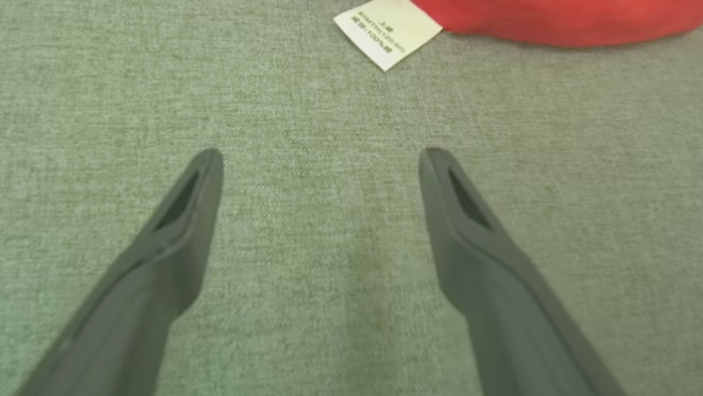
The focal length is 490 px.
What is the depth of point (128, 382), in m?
0.07
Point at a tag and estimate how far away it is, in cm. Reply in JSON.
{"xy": [389, 26], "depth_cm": 17.5}
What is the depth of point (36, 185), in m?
0.13
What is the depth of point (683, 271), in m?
0.15
